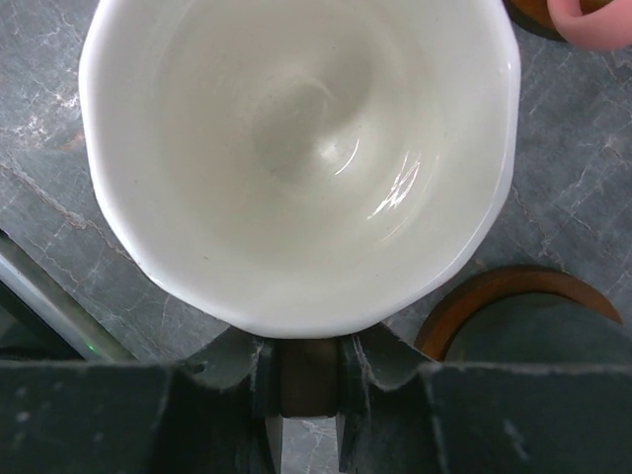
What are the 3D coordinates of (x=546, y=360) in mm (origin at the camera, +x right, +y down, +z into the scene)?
(84, 45, 154)

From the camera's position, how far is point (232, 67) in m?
0.107

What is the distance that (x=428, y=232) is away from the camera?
9.4 cm

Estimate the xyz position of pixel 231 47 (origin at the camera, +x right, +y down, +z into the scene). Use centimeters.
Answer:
(-2.1, -4.6, 10.3)

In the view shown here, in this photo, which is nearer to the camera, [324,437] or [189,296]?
[189,296]

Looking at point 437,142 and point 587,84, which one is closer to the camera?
point 437,142

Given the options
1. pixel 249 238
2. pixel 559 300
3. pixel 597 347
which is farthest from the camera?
pixel 559 300

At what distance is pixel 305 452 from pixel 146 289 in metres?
0.124

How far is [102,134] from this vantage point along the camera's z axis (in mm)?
78

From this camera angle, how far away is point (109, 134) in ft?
0.262

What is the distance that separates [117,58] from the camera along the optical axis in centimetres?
7.9

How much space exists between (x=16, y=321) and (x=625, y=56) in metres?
0.310

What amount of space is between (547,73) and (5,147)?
0.814 feet

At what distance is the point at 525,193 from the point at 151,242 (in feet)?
0.595

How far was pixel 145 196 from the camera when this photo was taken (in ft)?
0.283

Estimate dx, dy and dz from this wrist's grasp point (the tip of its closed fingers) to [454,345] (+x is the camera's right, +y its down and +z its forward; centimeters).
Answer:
(6.8, 3.4, 5.4)

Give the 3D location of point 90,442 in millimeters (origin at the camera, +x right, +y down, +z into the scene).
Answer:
(-16, 15, 31)

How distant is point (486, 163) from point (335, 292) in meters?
0.041

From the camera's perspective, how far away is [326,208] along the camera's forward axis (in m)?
0.118

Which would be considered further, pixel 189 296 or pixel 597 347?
pixel 597 347

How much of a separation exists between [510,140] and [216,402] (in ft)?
0.234

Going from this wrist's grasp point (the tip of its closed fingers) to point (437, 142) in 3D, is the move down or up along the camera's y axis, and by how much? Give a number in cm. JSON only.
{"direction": "up", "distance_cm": 3.9}

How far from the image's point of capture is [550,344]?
0.160 m

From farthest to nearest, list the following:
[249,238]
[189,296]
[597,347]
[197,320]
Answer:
[197,320]
[597,347]
[249,238]
[189,296]

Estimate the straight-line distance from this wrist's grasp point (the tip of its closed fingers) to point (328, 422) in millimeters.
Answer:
116

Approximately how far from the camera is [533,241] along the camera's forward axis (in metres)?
0.210

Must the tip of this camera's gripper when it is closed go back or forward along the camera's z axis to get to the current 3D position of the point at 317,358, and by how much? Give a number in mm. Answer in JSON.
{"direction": "back", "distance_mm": 53}
